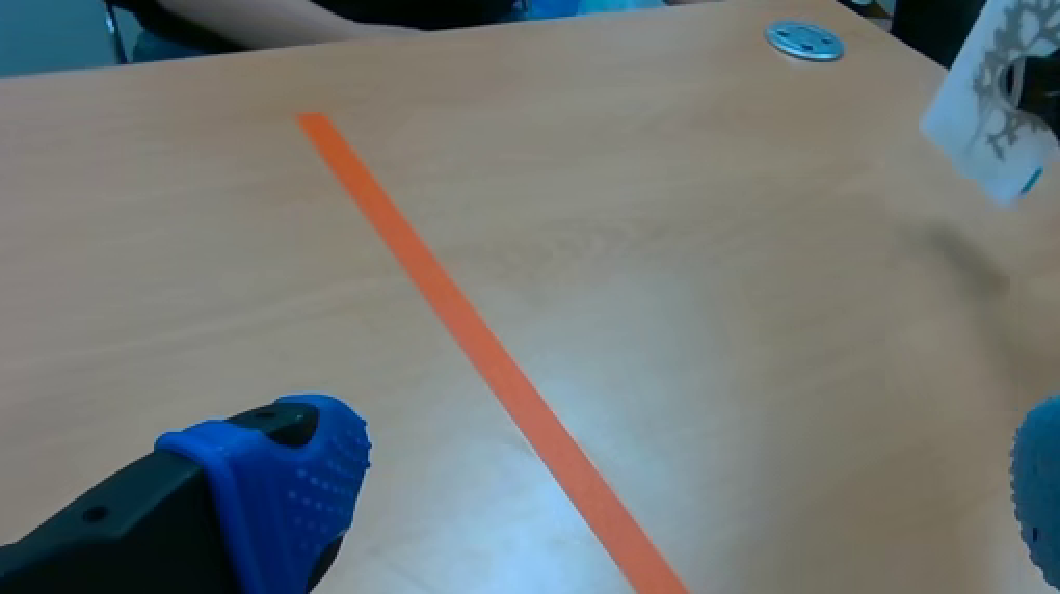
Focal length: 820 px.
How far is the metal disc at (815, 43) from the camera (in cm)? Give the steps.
True size ≈ 7.3 cm
Edges: (766, 31), (844, 51)
Size in pixels = √((844 − 766)² + (51 − 31)²) = 81 px
Depth = focal length × true size / size in pixels = 820 × 7.3 / 81 = 73.9 cm
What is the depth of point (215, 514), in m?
0.084
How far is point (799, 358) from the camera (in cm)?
45.4
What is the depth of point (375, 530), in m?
0.338
